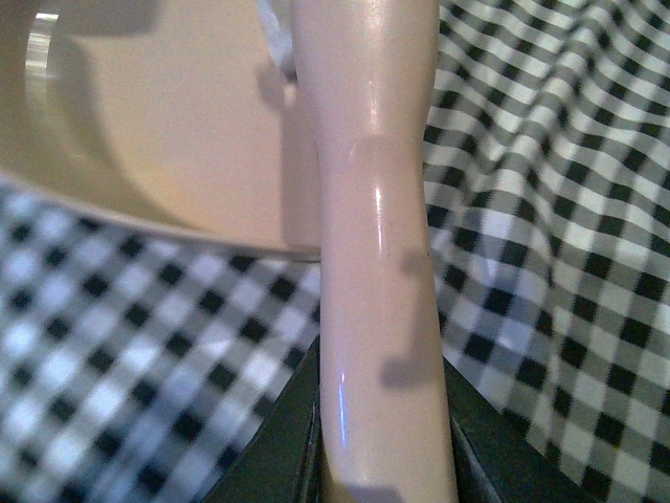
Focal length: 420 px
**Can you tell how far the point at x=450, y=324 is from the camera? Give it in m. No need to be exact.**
0.17 m

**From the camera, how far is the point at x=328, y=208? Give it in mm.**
88 mm

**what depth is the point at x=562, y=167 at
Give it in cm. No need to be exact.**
20 cm

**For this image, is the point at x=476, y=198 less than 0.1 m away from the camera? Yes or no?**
No

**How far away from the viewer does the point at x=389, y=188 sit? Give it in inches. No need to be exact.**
3 in

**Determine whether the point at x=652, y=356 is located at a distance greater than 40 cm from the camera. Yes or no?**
No

